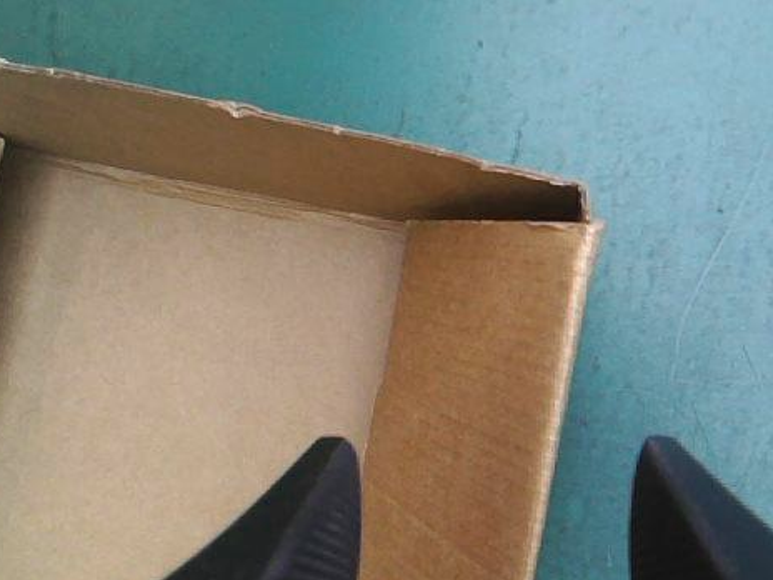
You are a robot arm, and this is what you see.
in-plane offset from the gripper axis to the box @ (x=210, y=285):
Left by 10.3 cm, down by 3.8 cm.
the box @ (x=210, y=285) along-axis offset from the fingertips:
18.3 cm.
